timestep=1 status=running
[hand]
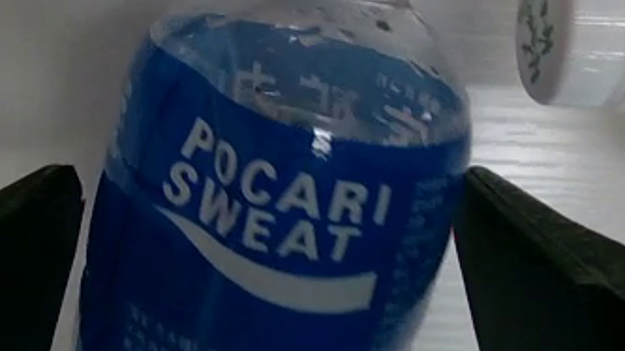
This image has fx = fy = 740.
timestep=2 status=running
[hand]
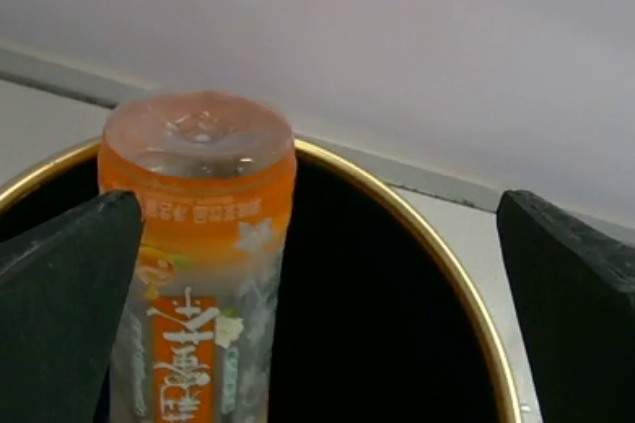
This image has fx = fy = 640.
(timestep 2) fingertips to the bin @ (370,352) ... 17.5 cm
